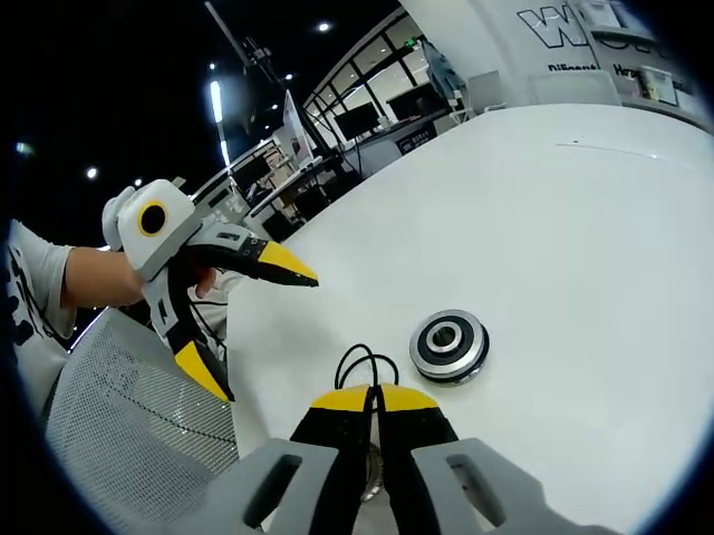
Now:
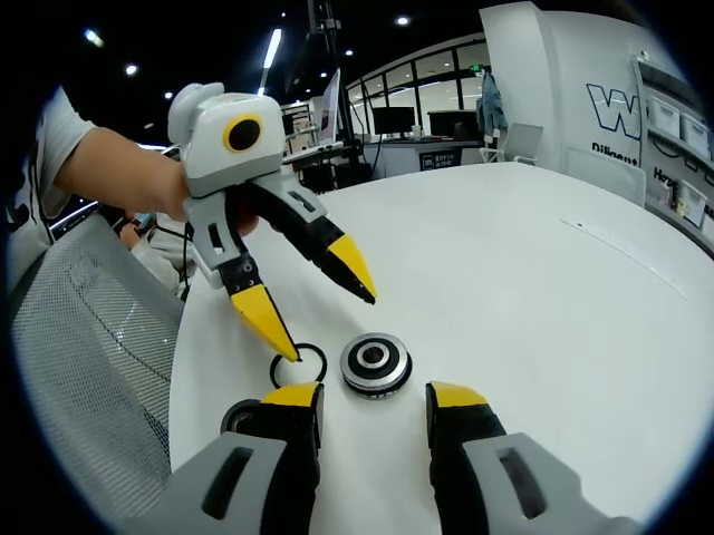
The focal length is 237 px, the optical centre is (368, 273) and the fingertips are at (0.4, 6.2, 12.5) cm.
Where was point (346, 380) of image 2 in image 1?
[421, 372]
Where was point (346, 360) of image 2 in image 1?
[416, 351]
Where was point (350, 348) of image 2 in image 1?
[417, 337]
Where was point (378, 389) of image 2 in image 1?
[460, 372]
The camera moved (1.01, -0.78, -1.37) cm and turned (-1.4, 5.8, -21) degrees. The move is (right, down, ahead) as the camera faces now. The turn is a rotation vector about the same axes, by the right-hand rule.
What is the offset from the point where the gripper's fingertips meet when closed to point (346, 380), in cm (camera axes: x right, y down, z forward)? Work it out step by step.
Same point in image 1: (421, 372)
Lens distortion: too large to triangulate
Depth by eye ≈ 13.4 cm
Right of the camera ≈ -1.3 cm
Down from the camera ≈ 6.6 cm
Offset = (right, down, depth) − fingertips = (-1.3, 6.6, 13.4) − (0.4, 6.2, 12.5) = (-1.7, 0.4, 0.9) cm
Is that point where the fingertips would close? maybe
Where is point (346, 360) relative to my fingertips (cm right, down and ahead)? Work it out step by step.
Same point in image 1: (416, 351)
Lens distortion: too large to triangulate
Depth by eye ≈ 13.8 cm
Right of the camera ≈ -1.3 cm
Down from the camera ≈ 5.4 cm
Offset = (right, down, depth) − fingertips = (-1.3, 5.4, 13.8) − (0.4, 6.2, 12.5) = (-1.7, -0.8, 1.3) cm
Is that point where the fingertips would close? maybe
